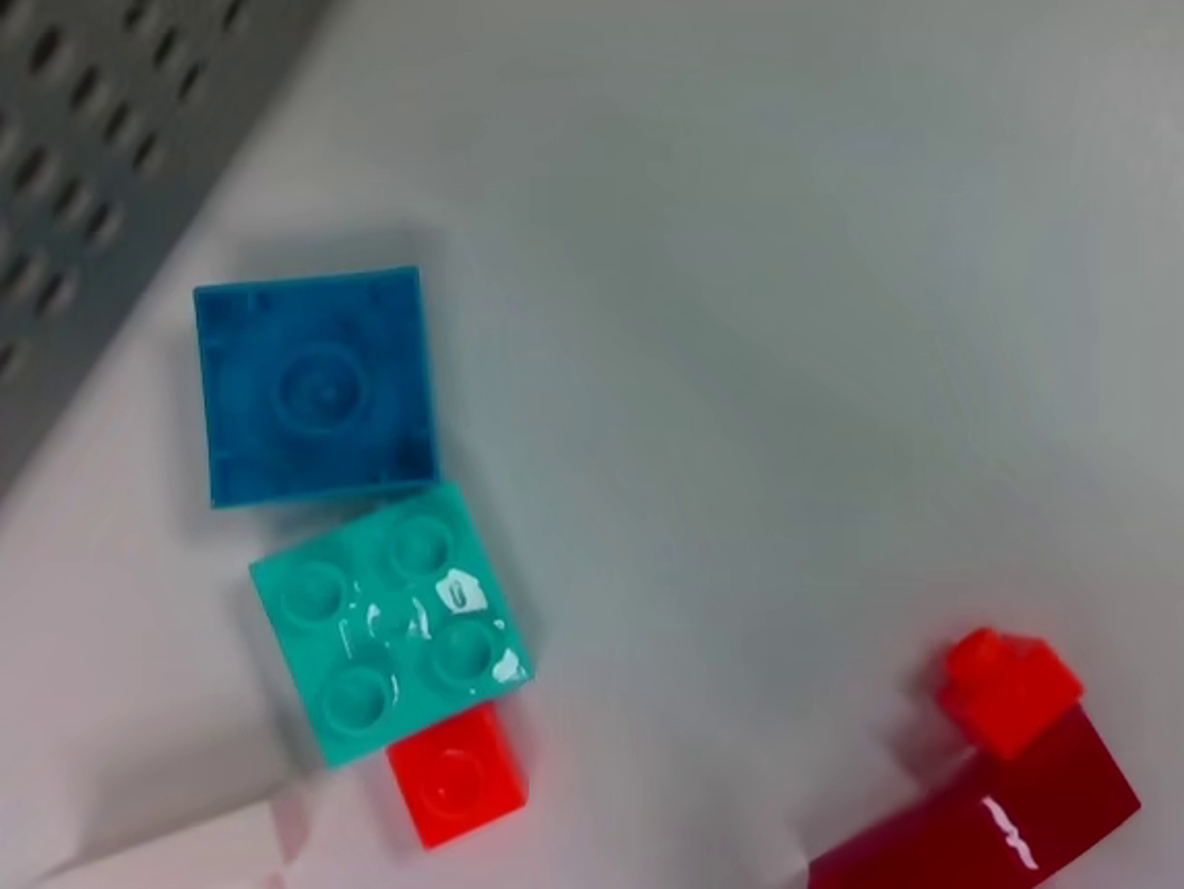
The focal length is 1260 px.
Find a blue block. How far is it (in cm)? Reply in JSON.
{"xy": [317, 385], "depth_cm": 18.2}
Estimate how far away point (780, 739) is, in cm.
19.0
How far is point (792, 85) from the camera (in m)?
0.201
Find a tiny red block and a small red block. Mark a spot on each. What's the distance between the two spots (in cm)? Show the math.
Tiny red block: pixel (457, 772), depth ≈ 17.7 cm
Small red block: pixel (1009, 689), depth ≈ 18.4 cm
Difference in the image plane ≈ 8.0 cm
Depth difference = 18.4 - 17.7 = 0.7 cm
Total distance = sqrt(difference in the image plane^2 + depth difference^2) = sqrt(8.0^2 + 0.7^2) = 8.0 cm
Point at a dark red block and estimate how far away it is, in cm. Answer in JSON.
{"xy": [982, 815], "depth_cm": 18.1}
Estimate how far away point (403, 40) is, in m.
0.197
